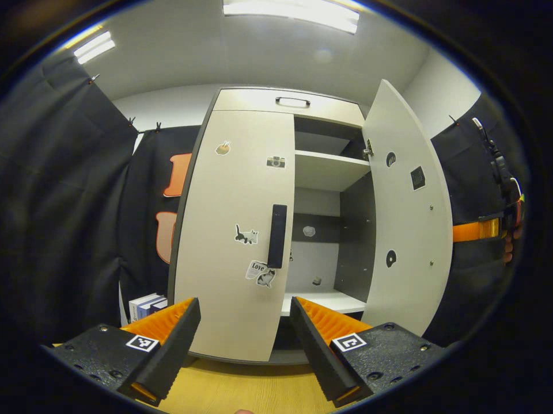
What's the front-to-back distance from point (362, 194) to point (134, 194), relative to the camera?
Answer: 29.3 cm
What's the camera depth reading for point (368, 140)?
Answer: 48.3 cm
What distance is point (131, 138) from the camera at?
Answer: 91.0 cm
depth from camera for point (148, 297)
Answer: 44.8 cm
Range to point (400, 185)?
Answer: 35.5 cm
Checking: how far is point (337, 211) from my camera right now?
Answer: 75.6 cm
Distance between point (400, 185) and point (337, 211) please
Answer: 40.9 cm
